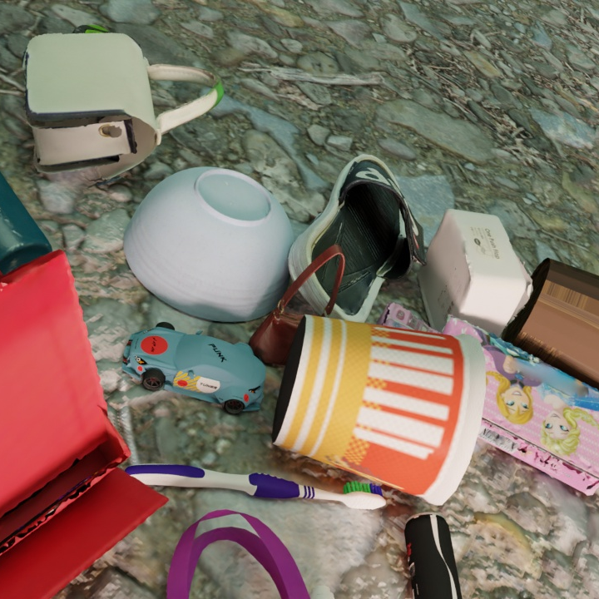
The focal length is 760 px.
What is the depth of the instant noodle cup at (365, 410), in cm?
54.5
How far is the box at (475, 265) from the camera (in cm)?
71.5
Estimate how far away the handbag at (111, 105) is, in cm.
69.8
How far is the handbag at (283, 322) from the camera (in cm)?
58.1
